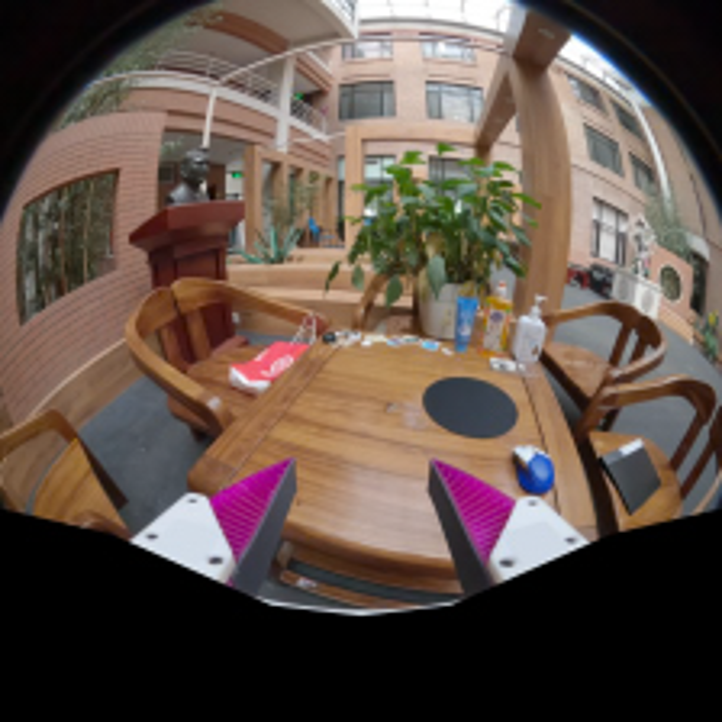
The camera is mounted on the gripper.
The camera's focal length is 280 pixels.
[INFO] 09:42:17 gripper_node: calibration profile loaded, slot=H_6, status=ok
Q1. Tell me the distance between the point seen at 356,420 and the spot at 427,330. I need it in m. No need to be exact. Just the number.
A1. 0.9

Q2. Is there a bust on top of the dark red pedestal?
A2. Yes, a dark bust sits on top of the pedestal.

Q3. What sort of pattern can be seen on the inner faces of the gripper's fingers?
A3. Fine parallel ridges

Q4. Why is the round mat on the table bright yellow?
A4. The round mat on the table is actually black, not yellow.

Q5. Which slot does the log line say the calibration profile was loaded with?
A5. H_6

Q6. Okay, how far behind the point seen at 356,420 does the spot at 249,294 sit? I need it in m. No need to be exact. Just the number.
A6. 0.6

